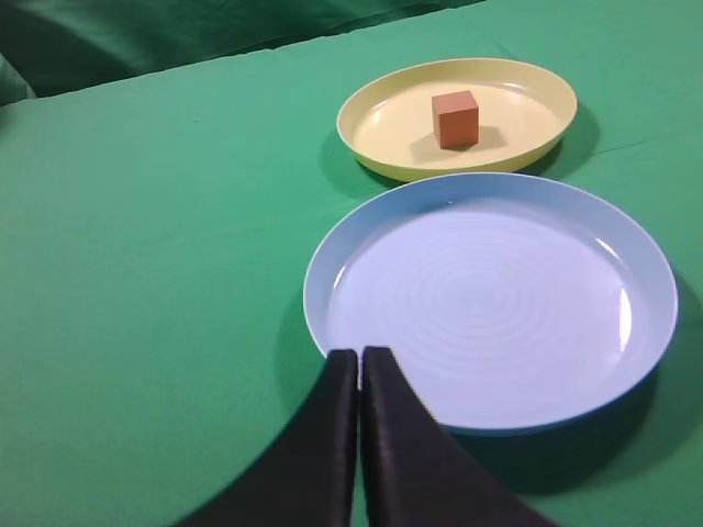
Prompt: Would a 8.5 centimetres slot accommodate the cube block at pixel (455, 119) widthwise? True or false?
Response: true

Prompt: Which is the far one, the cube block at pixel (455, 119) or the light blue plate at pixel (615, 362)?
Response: the cube block

